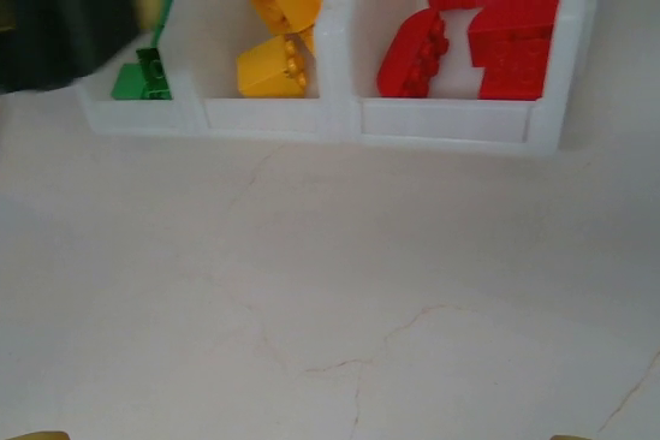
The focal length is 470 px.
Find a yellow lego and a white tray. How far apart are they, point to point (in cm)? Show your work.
Yellow lego: at (271, 71), depth ≈ 33.5 cm
White tray: at (206, 35), depth ≈ 32.1 cm
Gap in the image plane ≈ 4.7 cm
Depth gap = 33.5 - 32.1 = 1.4 cm
Straight-line distance = √(gap in the image plane² + depth gap²) = √(4.7² + 1.4²) = 4.9 cm
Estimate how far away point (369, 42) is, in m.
0.27
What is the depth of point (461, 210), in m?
0.28
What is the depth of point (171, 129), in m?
0.36
